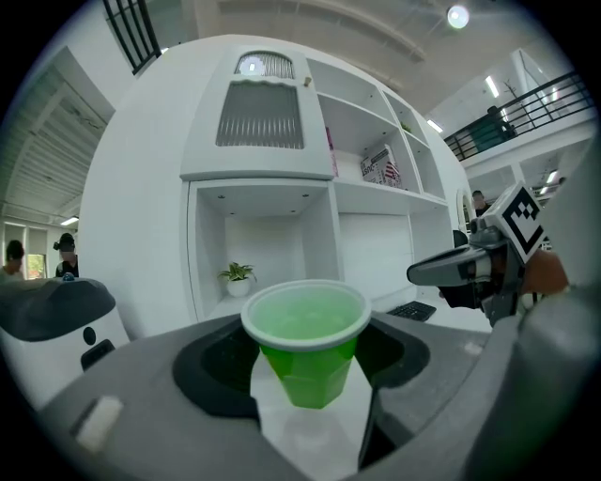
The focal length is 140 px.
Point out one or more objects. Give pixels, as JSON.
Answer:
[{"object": "cup", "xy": [307, 343]}]

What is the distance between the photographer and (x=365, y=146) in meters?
0.55

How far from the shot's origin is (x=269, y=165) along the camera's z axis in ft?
0.77

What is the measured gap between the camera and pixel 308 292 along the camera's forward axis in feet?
0.31

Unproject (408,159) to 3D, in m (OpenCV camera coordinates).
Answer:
(0.408, -0.319, 0.426)

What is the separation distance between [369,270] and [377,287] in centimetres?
10.0

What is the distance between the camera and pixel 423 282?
5.79 inches

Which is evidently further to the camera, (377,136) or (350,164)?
(350,164)

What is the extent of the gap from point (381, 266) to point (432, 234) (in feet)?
1.11

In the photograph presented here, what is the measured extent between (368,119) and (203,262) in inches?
26.55

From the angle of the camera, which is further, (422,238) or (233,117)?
(422,238)

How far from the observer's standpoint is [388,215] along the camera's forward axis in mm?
673

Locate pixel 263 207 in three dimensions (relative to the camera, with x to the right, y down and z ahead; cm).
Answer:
(-10.3, -9.2, 36.3)

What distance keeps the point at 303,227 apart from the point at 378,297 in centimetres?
51.8

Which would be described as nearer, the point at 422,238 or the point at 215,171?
the point at 215,171

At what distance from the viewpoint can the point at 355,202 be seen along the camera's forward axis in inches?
17.68

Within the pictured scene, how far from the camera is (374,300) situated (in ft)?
1.99

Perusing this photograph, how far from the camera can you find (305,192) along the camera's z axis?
0.29 m
